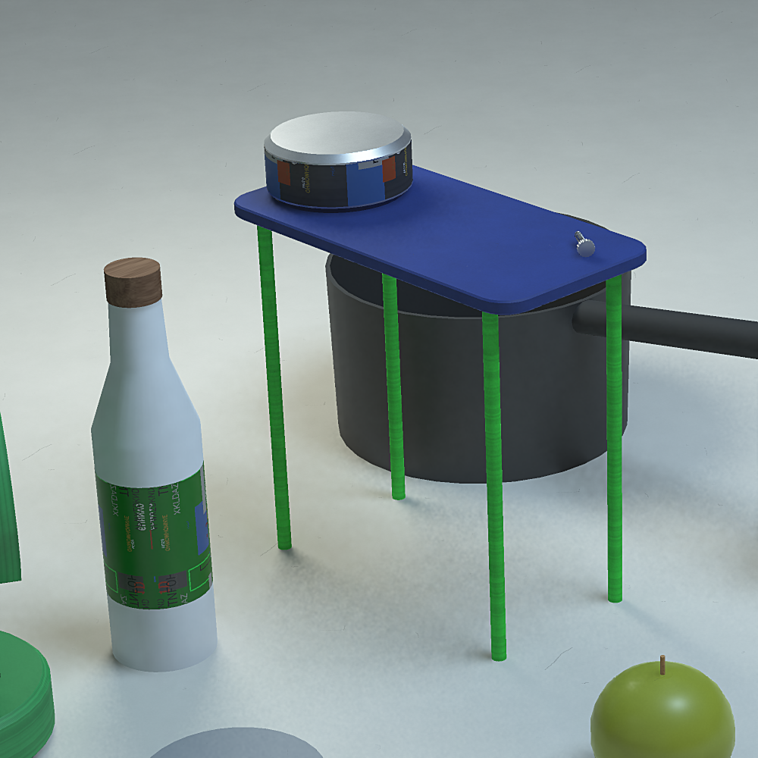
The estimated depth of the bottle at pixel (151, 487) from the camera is 137 cm.
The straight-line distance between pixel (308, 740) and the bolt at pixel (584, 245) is 30 cm.
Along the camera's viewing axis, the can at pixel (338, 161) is 142 cm out.
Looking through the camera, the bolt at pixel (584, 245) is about 136 cm away.
